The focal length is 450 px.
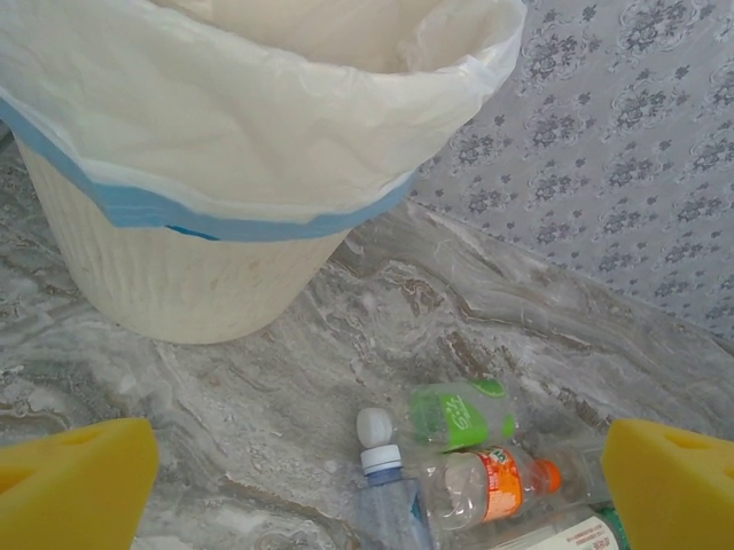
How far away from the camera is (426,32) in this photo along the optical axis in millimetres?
266

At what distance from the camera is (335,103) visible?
0.523 feet

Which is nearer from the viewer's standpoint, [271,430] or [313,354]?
[271,430]

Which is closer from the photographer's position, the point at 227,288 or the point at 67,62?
the point at 67,62

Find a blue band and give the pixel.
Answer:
(258, 228)

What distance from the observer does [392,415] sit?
429 millimetres

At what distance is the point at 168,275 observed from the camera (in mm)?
272

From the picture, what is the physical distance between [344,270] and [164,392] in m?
0.214

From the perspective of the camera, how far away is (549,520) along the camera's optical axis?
15.20 inches

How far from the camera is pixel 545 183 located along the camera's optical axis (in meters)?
0.564

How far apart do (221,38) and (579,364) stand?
56.3 cm

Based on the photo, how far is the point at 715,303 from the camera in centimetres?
70.5

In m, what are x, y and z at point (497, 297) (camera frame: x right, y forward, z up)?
(0.157, 0.568, -0.027)

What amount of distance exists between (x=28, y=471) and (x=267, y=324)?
0.356 metres

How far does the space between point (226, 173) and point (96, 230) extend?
0.117 m

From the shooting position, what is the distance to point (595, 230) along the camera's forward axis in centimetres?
61.6

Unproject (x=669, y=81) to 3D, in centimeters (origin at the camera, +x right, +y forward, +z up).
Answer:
(29.4, 44.1, 19.2)
